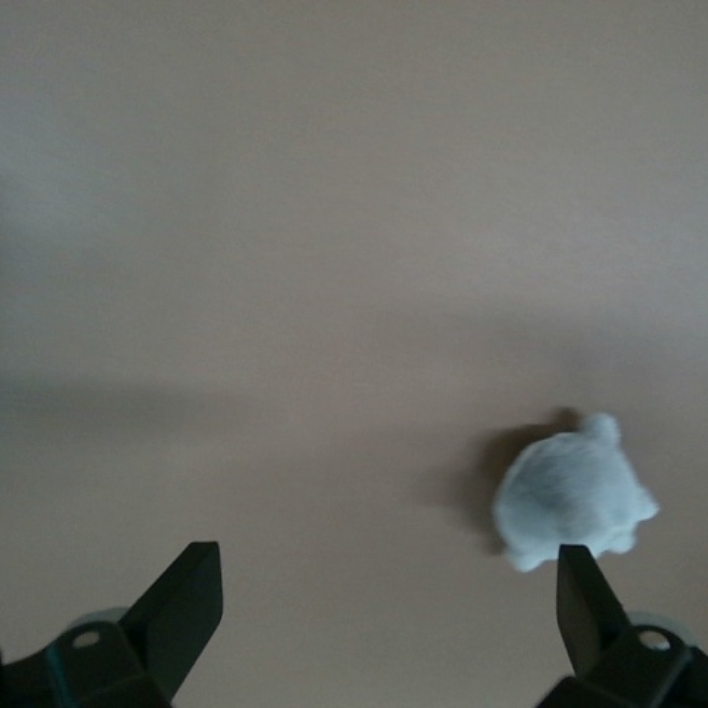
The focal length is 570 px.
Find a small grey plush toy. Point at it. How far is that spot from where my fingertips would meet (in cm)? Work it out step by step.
Where the fingertips would meet: at (389, 576), depth: about 16.4 cm
Small grey plush toy: at (573, 490), depth: about 33.8 cm
Forward = object depth - fingertip depth = 33.8 - 16.4 = 17.4 cm
Right of the fingertips: about 9.8 cm
Down from the fingertips: about 1.5 cm
Total distance = sqrt(forward^2 + right^2 + down^2) = sqrt(17.4^2 + 9.8^2 + 1.5^2) = 20.0 cm
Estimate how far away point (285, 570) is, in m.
0.369
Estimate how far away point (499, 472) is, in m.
0.392
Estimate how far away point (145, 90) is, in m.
0.303
